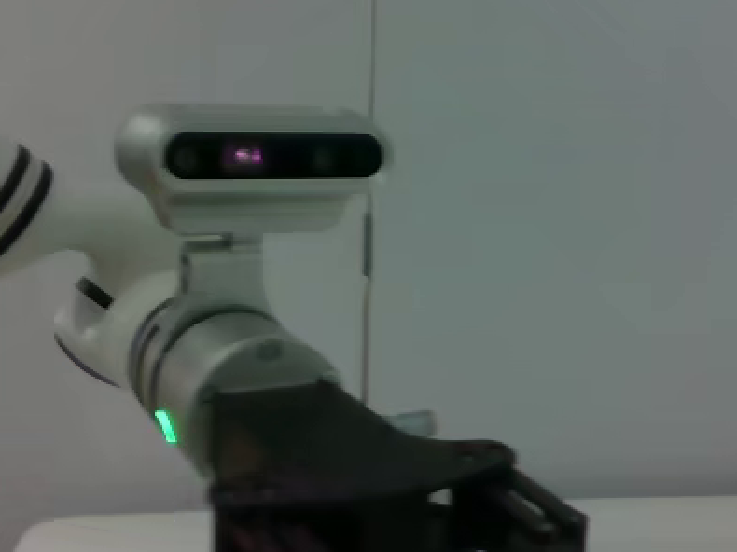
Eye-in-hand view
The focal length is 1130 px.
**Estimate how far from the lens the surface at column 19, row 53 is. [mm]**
around 708 mm

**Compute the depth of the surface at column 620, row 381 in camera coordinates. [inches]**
around 31.2 in

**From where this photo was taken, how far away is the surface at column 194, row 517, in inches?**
around 29.2 in

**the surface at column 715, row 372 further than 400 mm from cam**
yep

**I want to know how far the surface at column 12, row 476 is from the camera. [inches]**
around 29.6 in

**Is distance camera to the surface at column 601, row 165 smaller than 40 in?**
yep

